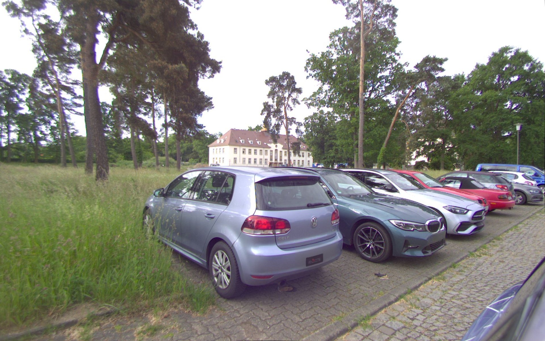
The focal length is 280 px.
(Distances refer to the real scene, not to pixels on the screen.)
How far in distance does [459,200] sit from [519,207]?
7.86 m

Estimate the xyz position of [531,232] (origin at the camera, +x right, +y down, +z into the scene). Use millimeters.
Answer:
(6548, 1549, 7014)

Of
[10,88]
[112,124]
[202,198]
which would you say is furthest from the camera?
[10,88]

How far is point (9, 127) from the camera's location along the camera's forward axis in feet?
241

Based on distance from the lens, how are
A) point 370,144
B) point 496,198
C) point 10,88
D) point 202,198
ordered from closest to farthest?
point 202,198
point 496,198
point 370,144
point 10,88

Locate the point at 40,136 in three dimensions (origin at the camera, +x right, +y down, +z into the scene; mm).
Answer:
(-63050, -8144, 77701)

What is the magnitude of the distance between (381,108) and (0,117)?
90557 millimetres

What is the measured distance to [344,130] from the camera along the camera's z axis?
52621 mm

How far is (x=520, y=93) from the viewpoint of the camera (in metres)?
57.2

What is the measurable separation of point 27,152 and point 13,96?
14.5m

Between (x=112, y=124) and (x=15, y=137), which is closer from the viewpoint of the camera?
(x=112, y=124)

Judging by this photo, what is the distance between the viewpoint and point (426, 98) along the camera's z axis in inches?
1777

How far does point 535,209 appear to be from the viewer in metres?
10.9

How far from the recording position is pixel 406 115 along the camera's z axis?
48689 mm

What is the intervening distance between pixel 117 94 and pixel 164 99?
153 cm

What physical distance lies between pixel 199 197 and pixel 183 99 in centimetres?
538

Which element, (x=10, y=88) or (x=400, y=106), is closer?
(x=400, y=106)

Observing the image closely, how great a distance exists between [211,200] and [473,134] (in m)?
64.1

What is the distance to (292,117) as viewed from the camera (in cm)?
6219

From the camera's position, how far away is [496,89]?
5648cm

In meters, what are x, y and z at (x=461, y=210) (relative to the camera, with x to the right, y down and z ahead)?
(4.24, 0.91, 6.22)

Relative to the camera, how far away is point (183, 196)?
4.42 meters

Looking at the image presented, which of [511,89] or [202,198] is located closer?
[202,198]
